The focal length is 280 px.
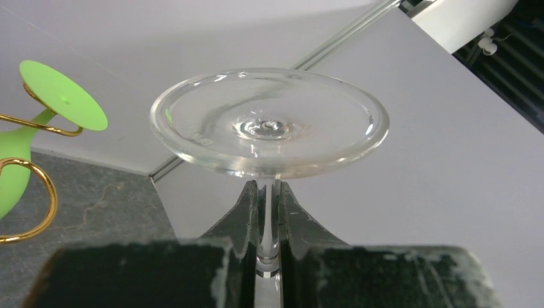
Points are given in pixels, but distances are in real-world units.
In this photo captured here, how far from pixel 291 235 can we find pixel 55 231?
0.61 meters

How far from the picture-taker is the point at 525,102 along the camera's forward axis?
1.98 metres

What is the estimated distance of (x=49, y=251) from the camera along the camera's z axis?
0.48 m

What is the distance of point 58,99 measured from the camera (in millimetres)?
222

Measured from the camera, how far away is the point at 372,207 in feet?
2.33

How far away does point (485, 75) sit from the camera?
2.13m

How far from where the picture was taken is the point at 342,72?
820 millimetres

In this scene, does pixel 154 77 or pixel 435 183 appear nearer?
pixel 154 77

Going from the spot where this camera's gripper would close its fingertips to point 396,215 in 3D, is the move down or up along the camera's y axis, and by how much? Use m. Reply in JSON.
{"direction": "down", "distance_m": 0.133}

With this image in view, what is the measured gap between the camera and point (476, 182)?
64.9 centimetres

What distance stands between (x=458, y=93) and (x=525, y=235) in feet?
1.18

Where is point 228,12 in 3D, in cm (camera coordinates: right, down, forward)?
(-10.2, -30.5, 59.0)

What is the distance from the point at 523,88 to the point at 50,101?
2598mm

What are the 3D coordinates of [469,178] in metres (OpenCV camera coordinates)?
(0.461, 0.055, 0.657)

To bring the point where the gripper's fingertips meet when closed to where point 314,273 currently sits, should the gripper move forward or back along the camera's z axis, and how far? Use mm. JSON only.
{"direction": "back", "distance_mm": 116}

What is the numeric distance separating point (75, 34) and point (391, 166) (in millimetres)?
729

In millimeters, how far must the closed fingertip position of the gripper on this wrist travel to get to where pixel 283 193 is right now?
25

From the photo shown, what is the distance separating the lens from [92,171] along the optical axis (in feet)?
2.23

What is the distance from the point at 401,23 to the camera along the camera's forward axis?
79.9cm

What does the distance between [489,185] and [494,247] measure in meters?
0.14

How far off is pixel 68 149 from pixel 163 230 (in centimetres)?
31.1

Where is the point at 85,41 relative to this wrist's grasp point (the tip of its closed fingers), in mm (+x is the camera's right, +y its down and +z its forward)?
(-336, -219, 335)

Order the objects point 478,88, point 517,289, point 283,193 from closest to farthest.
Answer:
1. point 283,193
2. point 517,289
3. point 478,88

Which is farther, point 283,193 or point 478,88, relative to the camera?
point 478,88

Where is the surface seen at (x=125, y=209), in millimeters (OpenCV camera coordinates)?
(-384, 139, 701)

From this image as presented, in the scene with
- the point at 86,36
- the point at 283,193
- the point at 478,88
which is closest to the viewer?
the point at 283,193

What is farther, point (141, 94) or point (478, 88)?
point (478, 88)
